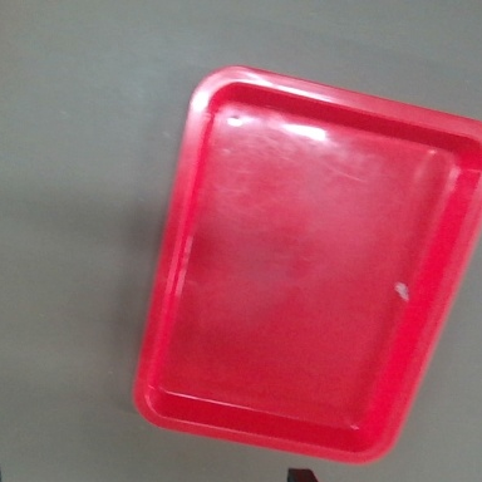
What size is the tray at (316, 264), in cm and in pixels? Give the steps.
Physical size ≈ 33.2 cm
Edges: (285, 450), (355, 93)
Size in pixels = √((355 − 285)² + (450 − 93)²) = 364 px
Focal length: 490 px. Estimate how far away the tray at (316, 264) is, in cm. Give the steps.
Distance from the camera = focal length × physical size / size in pixels = 490 × 33.2 / 364 = 44.7 cm
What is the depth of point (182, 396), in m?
0.499
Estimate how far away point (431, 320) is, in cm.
44.2
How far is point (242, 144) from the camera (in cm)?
42.5
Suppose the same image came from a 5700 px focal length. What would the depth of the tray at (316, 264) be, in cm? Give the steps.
Distance from the camera = focal length × physical size / size in pixels = 5700 × 33.2 / 364 = 519.9 cm
